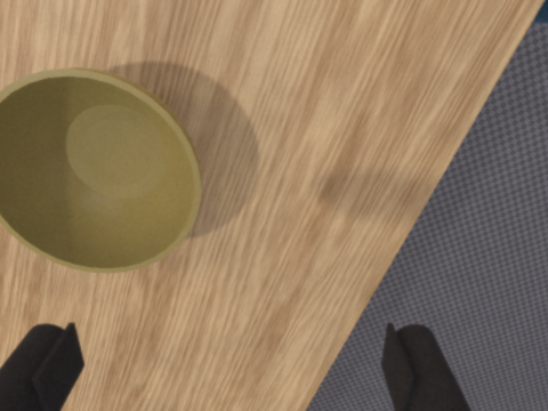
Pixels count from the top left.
| the bowl at (87, 169) distance from viewpoint (centimetres) | 23 |
| the point at (62, 270) camera range (centimetres) | 27 |
| far object the point at (346, 31) vs the point at (280, 186) | point at (280, 186) |
| the bowl at (87, 169) ↔ the point at (347, 168) distance (centimetres) | 15 |
| lens-to-point at (420, 135) distance (centimetres) | 23 |
| the point at (217, 277) to the point at (280, 186) straight line (centimetres) | 8 |
| the point at (29, 43) camera distance (centimetres) | 21 |
| the point at (217, 277) camera depth (centimetres) | 27 |
